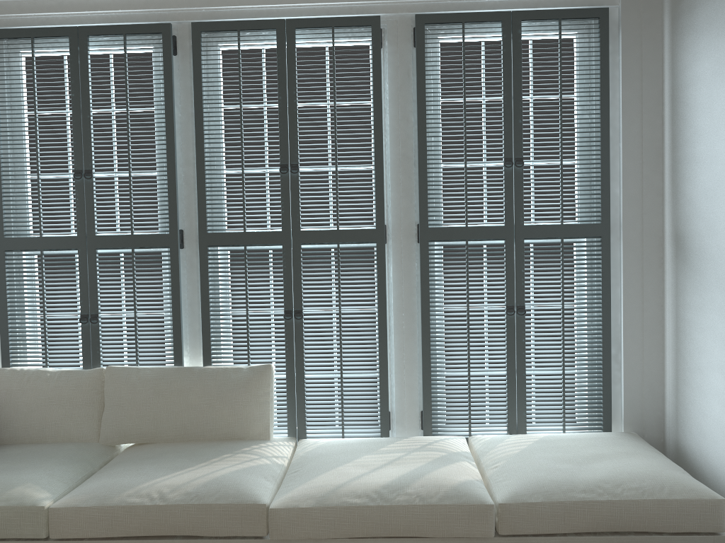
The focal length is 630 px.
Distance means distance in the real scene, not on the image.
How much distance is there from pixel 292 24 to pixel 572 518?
2.33 m

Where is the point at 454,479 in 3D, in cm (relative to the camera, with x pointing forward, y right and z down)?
(227, 33, 75)

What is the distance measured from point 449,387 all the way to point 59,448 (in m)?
1.74

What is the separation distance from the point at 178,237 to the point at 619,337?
2.10 m

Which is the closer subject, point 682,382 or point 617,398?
point 682,382

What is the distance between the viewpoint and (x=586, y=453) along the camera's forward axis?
2.51 metres

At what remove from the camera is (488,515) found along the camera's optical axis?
2129 mm

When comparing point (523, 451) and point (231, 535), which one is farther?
point (523, 451)

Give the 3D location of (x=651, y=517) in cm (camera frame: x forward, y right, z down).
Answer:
(214, 98, 84)

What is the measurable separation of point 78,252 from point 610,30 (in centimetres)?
265

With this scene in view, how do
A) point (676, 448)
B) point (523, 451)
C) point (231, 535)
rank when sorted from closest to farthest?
point (231, 535)
point (523, 451)
point (676, 448)

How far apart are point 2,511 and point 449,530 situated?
5.13 feet

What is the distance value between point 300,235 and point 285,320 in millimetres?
399

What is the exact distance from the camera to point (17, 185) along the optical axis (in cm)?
299

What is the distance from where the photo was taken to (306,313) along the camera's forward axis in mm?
2902

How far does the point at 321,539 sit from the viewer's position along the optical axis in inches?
85.8

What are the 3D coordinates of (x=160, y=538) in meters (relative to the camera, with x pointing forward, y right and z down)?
(2.21, -0.71, 0.94)

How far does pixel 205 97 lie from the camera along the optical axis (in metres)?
2.94

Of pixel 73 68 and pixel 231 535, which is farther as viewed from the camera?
pixel 73 68

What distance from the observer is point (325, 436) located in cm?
293

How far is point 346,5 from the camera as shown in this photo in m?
2.86

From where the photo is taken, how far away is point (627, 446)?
257 centimetres

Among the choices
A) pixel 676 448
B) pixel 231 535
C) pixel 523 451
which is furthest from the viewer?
pixel 676 448
